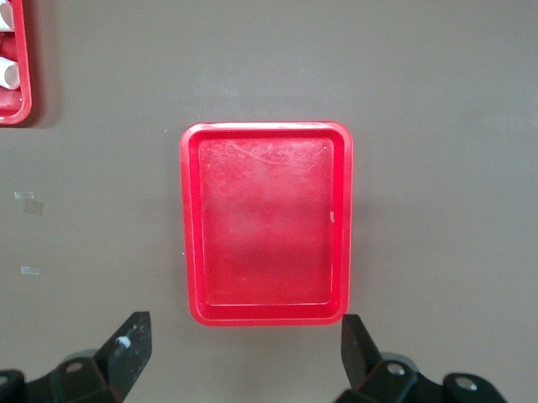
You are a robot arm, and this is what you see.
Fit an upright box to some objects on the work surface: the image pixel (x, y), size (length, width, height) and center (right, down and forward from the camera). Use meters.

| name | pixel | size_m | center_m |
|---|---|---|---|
| red plastic tray | [267, 206] | [0.331, 0.266, 0.028] | [-0.001, 0.040, 0.535] |

